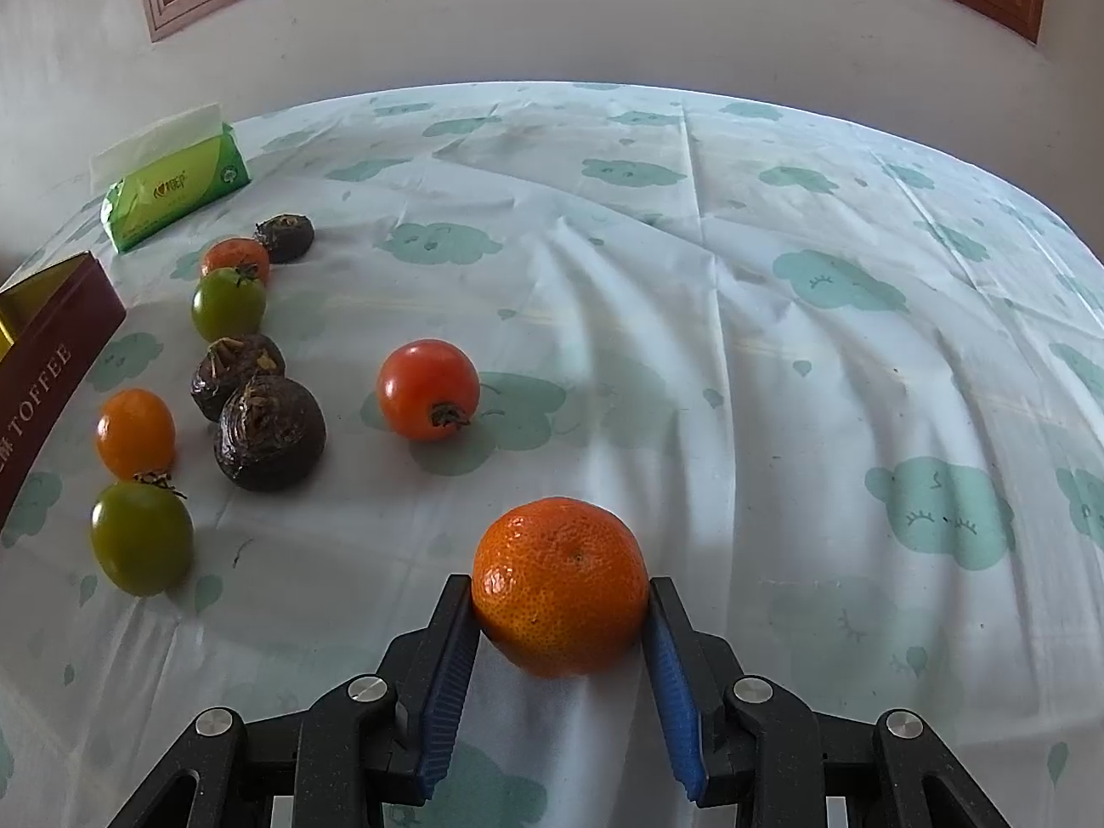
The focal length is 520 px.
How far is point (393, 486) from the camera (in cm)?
15.7
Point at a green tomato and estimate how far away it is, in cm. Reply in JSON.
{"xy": [141, 524], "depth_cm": 11.6}
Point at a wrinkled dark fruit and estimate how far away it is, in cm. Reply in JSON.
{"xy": [268, 444], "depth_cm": 14.3}
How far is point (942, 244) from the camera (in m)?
0.25
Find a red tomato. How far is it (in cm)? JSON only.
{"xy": [429, 382], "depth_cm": 14.8}
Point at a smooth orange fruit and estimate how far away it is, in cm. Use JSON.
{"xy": [562, 582], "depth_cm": 10.1}
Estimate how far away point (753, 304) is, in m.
0.20
